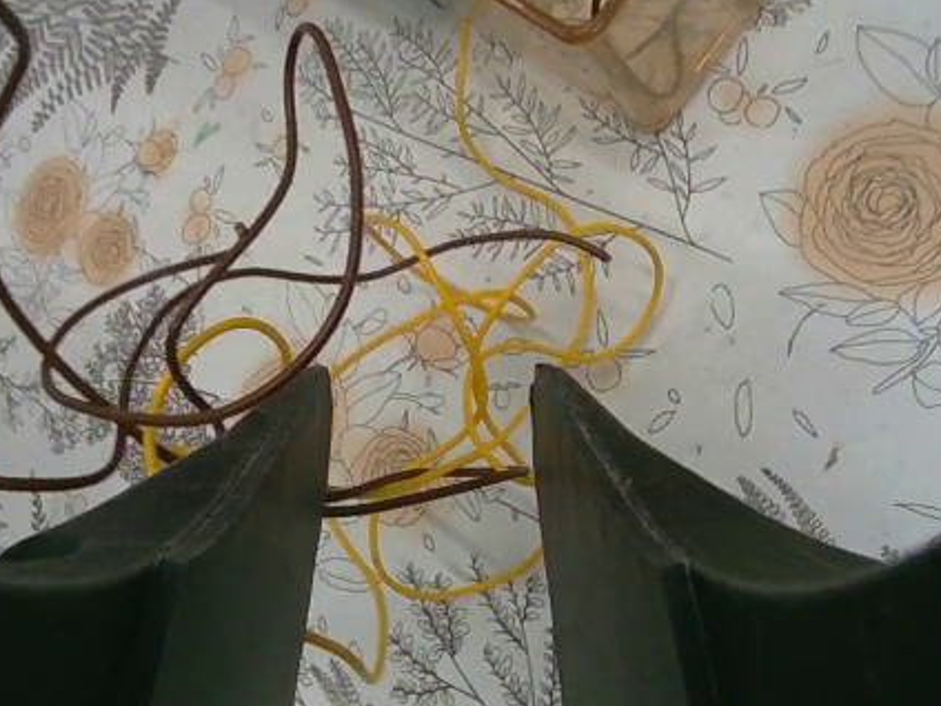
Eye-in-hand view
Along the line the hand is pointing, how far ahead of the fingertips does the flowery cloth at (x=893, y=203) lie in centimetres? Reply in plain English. Approx. 5.8 cm.
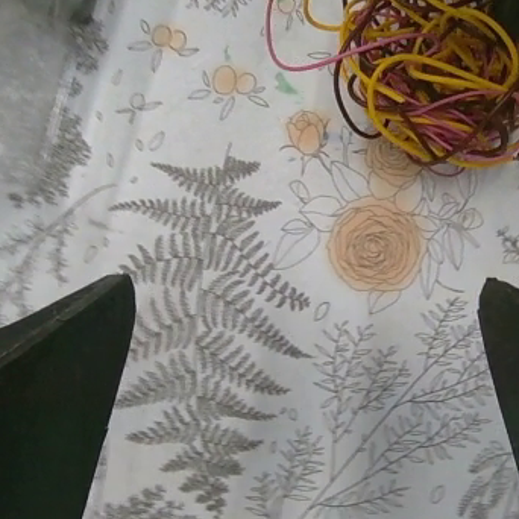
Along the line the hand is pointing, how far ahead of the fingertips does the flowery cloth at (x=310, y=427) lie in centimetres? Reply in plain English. Approx. 1.3 cm.
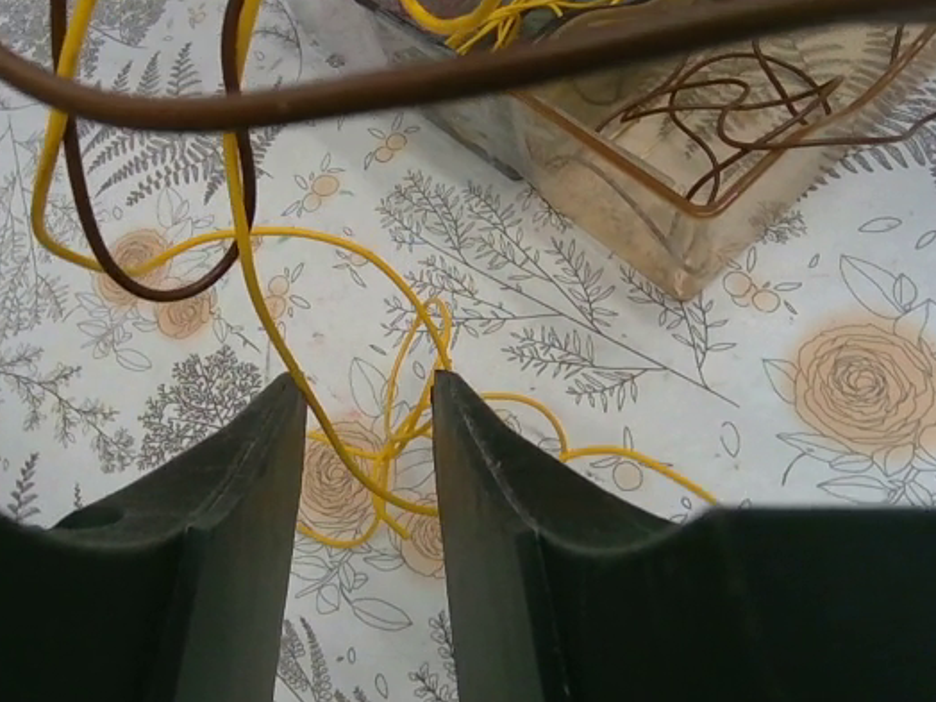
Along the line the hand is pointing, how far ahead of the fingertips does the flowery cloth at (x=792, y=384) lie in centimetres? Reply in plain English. Approx. 4.0 cm.
